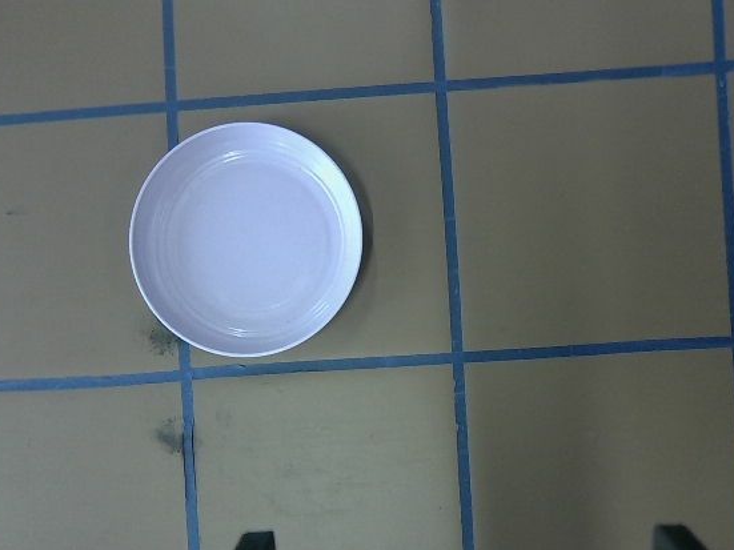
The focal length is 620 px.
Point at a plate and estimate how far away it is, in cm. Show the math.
Pixel: (245, 233)
Edges: (245, 123), (245, 356)
Span in the image = 356 − 123 = 233 px
Actual span ≈ 19.9 cm
Distance from the camera = focal length × actual span / span in the image = 620 × 19.9 / 233 = 53.0 cm
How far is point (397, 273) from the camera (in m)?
0.54
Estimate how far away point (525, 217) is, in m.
0.54
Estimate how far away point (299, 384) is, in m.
0.54
